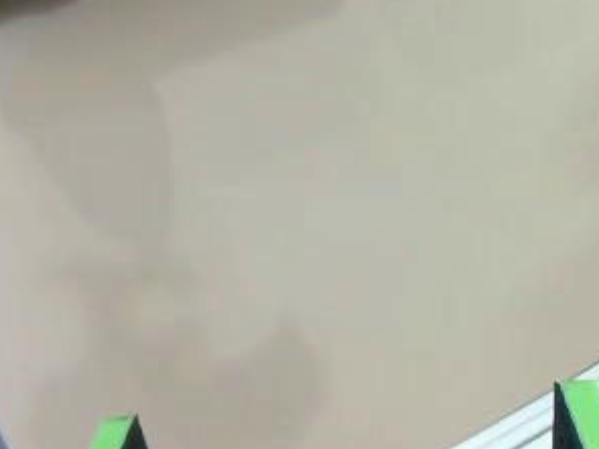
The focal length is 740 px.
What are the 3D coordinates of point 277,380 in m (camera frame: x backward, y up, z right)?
(-0.423, -0.091, -0.013)

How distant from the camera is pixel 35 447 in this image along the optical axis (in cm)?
40.2

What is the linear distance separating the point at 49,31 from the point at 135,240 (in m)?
0.14

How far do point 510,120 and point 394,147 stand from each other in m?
0.08

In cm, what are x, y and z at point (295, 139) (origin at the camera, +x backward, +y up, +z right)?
(-43.3, 5.0, -0.3)

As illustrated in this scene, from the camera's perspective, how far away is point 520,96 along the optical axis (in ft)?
1.49

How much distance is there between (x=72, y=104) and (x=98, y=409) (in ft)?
0.58

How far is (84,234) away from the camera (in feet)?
1.36

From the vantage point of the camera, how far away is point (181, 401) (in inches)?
16.35

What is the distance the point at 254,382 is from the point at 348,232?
10.4 cm

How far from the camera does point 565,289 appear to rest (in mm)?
450

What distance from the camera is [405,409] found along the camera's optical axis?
0.43m

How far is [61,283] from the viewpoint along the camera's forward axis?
1.347ft

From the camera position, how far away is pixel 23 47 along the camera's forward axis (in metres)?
0.41

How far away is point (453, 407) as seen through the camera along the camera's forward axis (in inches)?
17.16

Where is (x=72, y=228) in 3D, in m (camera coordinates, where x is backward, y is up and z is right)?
(-0.413, -0.003, -0.132)

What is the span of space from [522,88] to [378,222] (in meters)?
0.13

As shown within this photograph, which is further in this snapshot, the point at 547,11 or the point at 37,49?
the point at 547,11

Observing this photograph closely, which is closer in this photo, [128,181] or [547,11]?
[128,181]

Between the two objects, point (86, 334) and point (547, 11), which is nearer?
point (86, 334)
